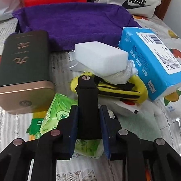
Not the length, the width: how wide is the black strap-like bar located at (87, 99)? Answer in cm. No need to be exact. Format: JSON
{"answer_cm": 2}

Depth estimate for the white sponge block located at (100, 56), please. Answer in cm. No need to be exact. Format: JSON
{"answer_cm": 16}

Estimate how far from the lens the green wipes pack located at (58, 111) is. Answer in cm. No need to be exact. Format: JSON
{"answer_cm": 13}

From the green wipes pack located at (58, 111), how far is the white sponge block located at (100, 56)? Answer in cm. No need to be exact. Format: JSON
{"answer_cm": 9}

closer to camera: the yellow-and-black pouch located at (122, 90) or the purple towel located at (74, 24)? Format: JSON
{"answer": "yellow-and-black pouch"}

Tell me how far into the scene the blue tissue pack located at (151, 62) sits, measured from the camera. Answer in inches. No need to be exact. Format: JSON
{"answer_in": 8}

